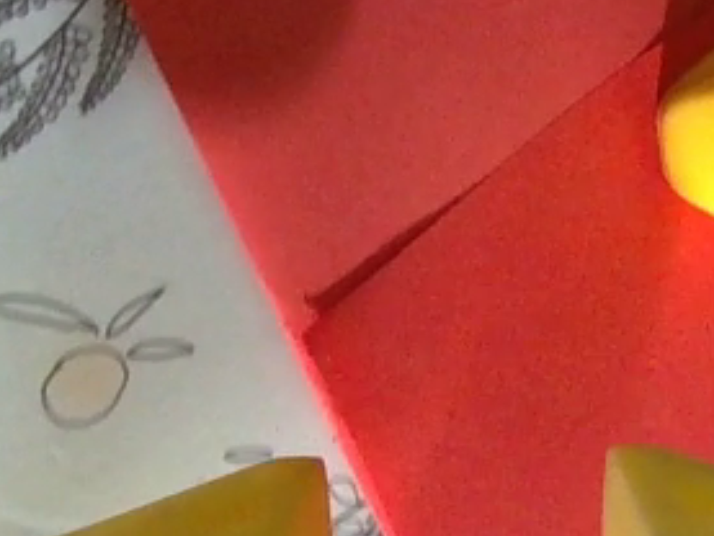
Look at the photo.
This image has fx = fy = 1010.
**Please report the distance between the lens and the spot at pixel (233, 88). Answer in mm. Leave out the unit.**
108

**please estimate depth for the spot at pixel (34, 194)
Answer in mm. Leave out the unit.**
99

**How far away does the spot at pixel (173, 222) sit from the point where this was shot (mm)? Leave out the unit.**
108

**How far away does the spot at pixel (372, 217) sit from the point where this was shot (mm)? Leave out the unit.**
121

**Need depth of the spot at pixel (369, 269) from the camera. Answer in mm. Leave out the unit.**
122

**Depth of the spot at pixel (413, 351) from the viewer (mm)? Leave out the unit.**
128

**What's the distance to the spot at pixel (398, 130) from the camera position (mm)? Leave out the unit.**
121

